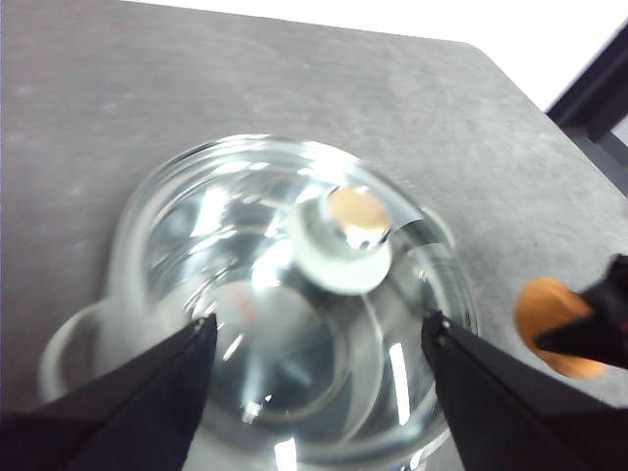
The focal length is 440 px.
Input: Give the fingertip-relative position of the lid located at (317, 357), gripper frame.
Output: 3 millimetres to the left / 167 millimetres down / 217 millimetres forward
